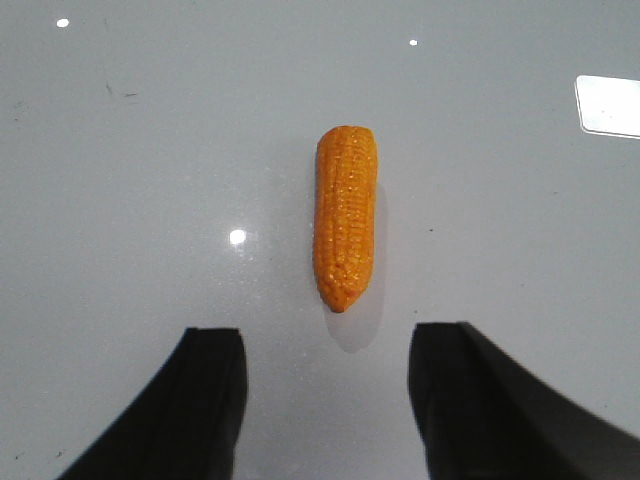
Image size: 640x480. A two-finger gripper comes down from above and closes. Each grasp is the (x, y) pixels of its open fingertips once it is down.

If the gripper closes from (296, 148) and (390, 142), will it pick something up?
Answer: No

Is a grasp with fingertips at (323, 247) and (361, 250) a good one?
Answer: No

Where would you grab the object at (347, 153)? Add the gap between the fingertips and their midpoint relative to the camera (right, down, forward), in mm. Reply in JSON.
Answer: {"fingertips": [[300, 223], [387, 225]], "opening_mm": 60, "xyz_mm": [18, -3, 336]}

